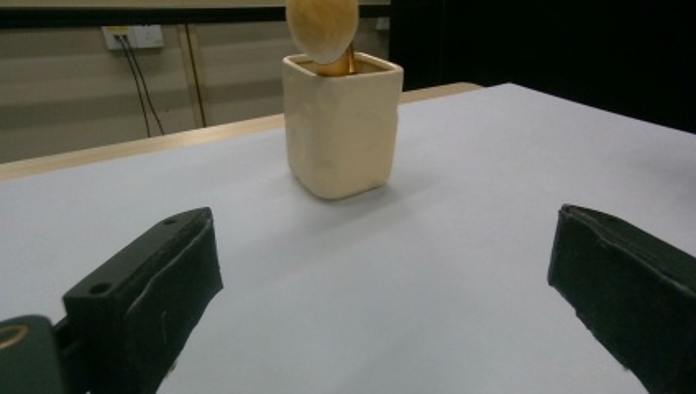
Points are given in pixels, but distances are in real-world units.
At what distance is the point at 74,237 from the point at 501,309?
11.97 inches

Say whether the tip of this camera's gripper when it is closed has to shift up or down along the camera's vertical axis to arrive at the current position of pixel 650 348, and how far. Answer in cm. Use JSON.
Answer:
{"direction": "down", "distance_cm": 2.1}

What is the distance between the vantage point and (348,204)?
0.313 m

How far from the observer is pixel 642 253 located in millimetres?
69

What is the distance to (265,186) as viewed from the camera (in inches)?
13.08

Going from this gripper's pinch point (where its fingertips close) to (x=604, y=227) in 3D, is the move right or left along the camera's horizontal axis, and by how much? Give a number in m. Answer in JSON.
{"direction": "right", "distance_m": 0.047}

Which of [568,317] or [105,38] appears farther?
[105,38]

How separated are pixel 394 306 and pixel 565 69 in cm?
112.6

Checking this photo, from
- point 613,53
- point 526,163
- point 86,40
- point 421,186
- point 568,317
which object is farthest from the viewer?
point 86,40

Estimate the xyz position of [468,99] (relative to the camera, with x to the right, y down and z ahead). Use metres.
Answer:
(0.198, -0.161, 0.586)

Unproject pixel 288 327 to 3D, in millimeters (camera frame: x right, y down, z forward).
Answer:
(-35, 75, 204)

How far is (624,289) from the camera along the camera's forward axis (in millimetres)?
71

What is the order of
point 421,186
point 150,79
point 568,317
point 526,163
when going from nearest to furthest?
point 568,317
point 421,186
point 526,163
point 150,79

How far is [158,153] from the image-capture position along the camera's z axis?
38.0 cm

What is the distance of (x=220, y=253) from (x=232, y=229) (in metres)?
0.029

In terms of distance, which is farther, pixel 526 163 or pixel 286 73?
pixel 526 163

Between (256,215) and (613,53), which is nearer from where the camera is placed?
(256,215)

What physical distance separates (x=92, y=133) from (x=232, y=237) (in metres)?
1.280

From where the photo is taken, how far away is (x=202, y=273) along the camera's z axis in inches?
3.30

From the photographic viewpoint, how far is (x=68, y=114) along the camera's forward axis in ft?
3.812

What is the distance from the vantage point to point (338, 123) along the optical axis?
269mm

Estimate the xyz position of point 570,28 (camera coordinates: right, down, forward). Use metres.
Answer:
(0.634, -0.482, 1.010)

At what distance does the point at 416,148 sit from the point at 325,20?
0.768 ft

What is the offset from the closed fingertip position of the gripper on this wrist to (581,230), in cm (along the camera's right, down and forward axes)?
(4.4, 0.0, -3.2)

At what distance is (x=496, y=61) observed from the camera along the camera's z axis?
1.266 metres

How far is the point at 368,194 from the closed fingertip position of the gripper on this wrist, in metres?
0.215

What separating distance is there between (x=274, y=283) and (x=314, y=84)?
141 mm
